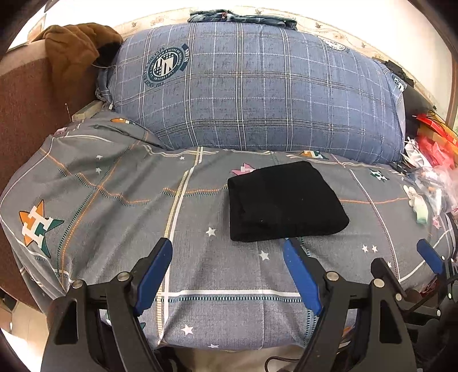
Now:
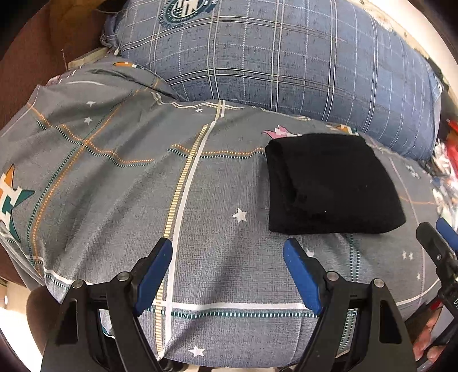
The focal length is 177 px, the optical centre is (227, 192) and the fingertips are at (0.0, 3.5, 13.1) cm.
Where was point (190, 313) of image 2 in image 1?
[180, 297]
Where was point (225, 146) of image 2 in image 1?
[201, 186]
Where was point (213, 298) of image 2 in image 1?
[195, 286]
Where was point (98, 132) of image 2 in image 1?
[107, 179]
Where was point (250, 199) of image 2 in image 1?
[218, 220]
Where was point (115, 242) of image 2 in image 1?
[127, 257]
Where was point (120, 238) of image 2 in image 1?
[131, 254]
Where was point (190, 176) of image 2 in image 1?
[177, 209]
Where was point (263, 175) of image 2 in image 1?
[227, 203]
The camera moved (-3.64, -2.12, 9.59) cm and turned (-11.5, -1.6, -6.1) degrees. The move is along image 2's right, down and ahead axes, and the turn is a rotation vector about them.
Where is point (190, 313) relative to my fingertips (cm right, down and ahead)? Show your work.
Match in image 1: (180, 297)
Lens distortion: large, but it has little effect on this depth
Without the rotation = (180, 297) rotated by (11.5, 1.6, 6.1) degrees = (181, 248)
Disparity in y = 248 - 313 = -65 px
Pixels from centre = 248 - 192 = 56 px
Depth = (focal length * move down - pixels from centre * move ahead) / disparity = (177 * (-2.12) - 56 * 9.59) / (-65) = (-375.24 - 537.04) / (-65) = -912.28 / (-65) = 14.0 cm
Right of the camera: about -3.6 cm
Down from the camera: about 11.8 cm
Offset = (right, down, depth) - fingertips = (-3.6, 11.8, 14.0) - (0.0, 3.5, 13.1) = (-3.6, 8.3, 0.9) cm
Between the fingers? no
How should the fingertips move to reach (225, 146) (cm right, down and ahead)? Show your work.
Match in image 1: (201, 186)
Lens distortion: small
Without the rotation = (201, 186) rotated by (11.5, 1.6, 6.1) degrees = (208, 147)
Disparity in x = 208 - 225 = -17 px
Pixels from centre = 208 - 227 = -19 px
Depth = (focal length * move right - pixels from centre * move ahead) / disparity = (177 * (-3.64) - (-19) * 9.59) / (-17) = (-644.28 - (-182.21)) / (-17) = -462.07 / (-17) = 27.2 cm
Right of the camera: about -0.4 cm
Down from the camera: about -7.2 cm
Offset = (right, down, depth) - fingertips = (-0.4, -7.2, 27.2) - (0.0, 3.5, 13.1) = (-0.4, -10.7, 14.1) cm
Between the fingers? no
